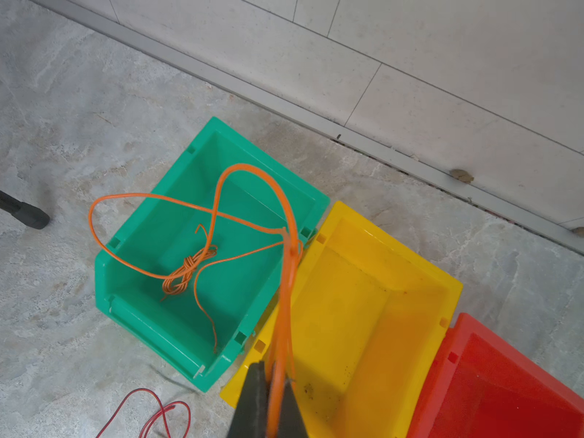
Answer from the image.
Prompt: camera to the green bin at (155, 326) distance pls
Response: ~18.8 centimetres

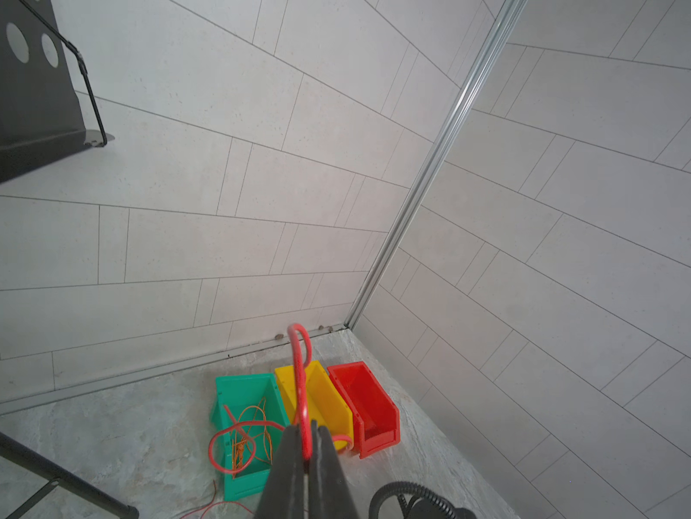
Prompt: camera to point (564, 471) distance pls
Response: ~65.4 centimetres

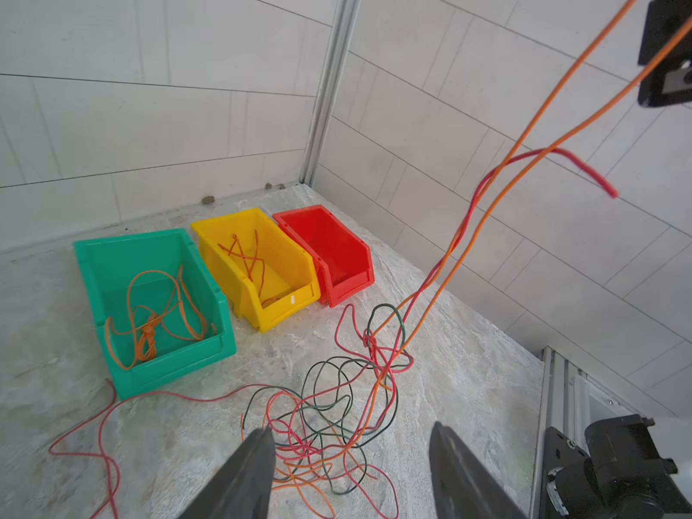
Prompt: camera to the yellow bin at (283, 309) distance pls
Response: ~41.7 centimetres

